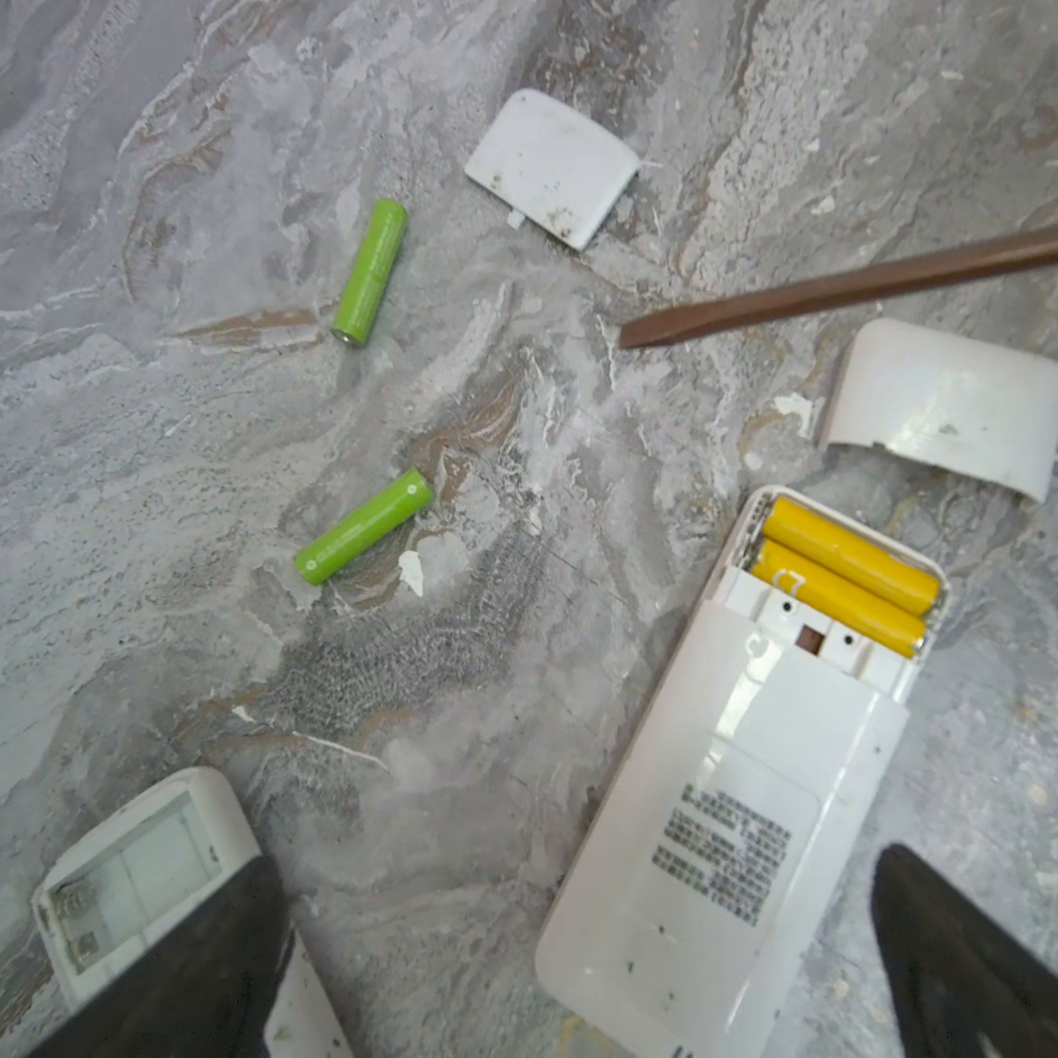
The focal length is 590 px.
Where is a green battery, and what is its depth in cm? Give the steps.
Position in the image: (385, 233)
Edges: (347, 342), (395, 202)
Size in pixels = sqrt((395 - 347)**2 + (342 - 202)**2) = 148 px
Physical size ~ 4.4 cm
Depth = focal length * physical size / size in pixels = 590 * 4.4 / 148 = 17.5 cm
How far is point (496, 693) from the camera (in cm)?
16.4
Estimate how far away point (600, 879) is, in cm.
13.8
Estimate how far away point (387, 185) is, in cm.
19.6
